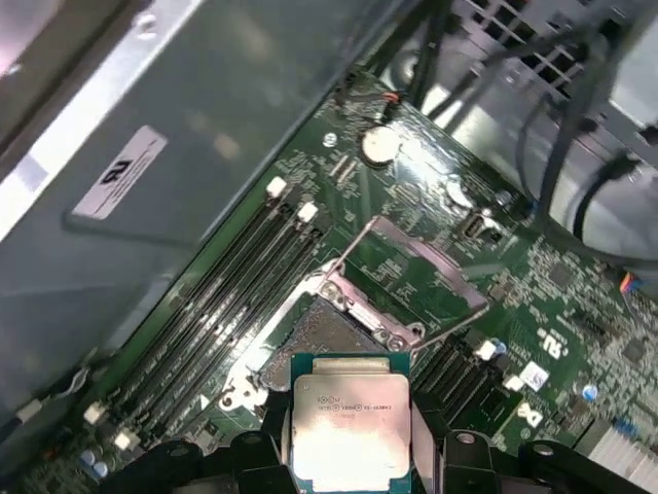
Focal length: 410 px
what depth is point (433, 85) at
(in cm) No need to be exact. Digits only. 24
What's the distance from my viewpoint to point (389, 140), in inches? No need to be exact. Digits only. 9
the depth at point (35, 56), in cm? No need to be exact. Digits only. 7
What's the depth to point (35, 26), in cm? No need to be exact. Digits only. 7
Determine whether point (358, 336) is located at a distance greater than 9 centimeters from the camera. Yes
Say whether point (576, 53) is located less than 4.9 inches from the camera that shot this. No
